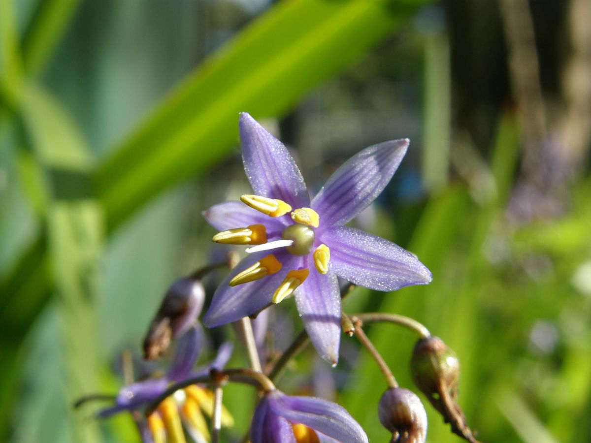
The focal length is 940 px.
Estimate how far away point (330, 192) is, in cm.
7.8
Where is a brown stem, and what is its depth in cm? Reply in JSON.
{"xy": [395, 320], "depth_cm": 8.2}
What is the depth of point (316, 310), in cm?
7.4
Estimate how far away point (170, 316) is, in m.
0.088
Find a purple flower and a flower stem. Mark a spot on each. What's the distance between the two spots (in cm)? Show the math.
Purple flower: at (306, 237), depth ≈ 7.9 cm
Flower stem: at (215, 380), depth ≈ 7.9 cm
Offset in the image plane ≈ 1.4 cm
Depth offset = 7.9 - 7.9 = 0.0 cm
Total distance = √(offset in the image plane² + depth offset²) = √(1.4² + 0.0²) = 1.4 cm
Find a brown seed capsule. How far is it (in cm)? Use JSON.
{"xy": [174, 315], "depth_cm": 8.8}
